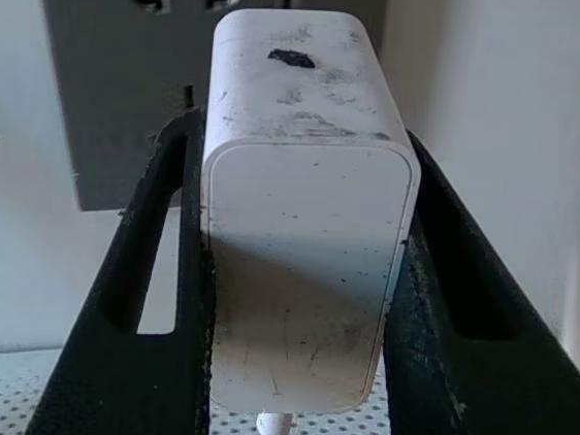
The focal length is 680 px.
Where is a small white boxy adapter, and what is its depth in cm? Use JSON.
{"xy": [303, 196], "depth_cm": 9.5}
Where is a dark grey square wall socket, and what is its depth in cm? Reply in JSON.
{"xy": [125, 42], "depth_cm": 18.9}
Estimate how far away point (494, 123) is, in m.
0.221
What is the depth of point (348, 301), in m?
0.105
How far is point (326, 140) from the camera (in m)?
0.092
